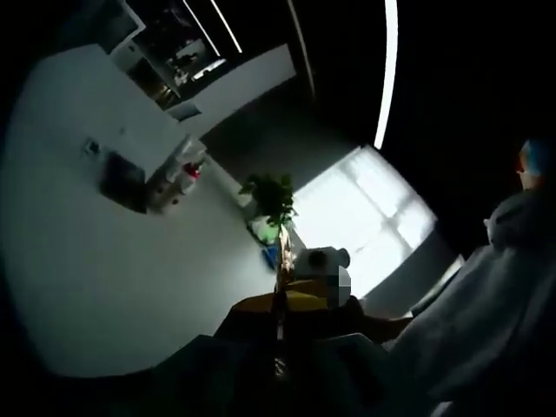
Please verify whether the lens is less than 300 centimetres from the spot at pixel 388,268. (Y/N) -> Y
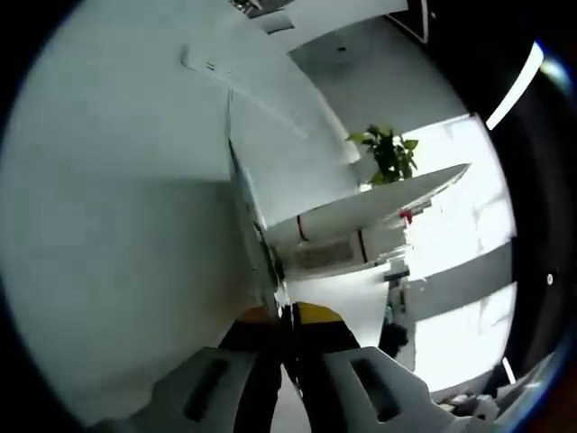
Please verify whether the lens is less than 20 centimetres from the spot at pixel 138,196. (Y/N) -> Y
